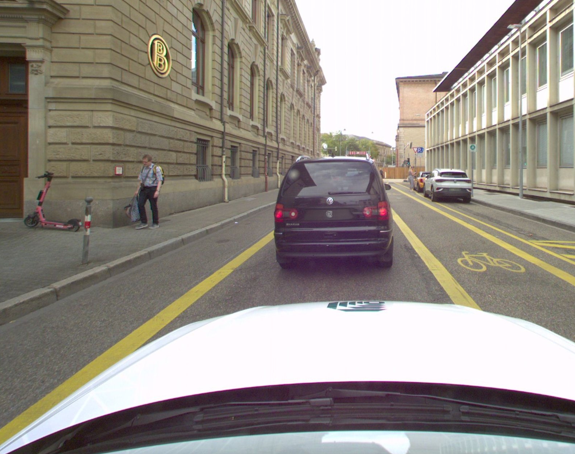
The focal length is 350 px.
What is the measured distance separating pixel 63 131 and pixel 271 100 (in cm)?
1730

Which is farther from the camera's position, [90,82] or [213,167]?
[213,167]

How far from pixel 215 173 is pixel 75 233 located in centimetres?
711

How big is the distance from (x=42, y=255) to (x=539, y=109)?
704 inches

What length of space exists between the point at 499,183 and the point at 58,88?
2067 centimetres

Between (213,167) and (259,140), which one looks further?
(259,140)

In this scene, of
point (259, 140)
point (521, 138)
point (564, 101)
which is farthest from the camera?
point (259, 140)

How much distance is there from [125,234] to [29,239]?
1.54 m

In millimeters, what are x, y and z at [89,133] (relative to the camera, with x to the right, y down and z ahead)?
(-4531, -2241, 8979)

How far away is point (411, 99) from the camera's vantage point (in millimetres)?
58396

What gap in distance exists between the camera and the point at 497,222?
950 centimetres

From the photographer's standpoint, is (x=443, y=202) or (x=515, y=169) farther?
(x=515, y=169)

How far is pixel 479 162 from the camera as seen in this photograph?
22620 mm

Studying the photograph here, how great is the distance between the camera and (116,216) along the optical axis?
9346 mm

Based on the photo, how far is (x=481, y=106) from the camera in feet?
72.0

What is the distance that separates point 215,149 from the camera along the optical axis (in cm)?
1494

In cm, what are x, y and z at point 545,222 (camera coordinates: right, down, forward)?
(777, -6, 948)

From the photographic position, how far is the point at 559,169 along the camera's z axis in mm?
13188

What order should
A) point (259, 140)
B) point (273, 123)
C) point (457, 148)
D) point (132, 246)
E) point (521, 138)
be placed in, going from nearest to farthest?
point (132, 246) < point (521, 138) < point (259, 140) < point (273, 123) < point (457, 148)

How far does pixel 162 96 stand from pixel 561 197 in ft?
50.2

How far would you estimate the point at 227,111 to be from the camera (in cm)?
1612

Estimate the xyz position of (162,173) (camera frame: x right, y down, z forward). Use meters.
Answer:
(-2.95, -1.35, 9.15)

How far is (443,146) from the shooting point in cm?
3353
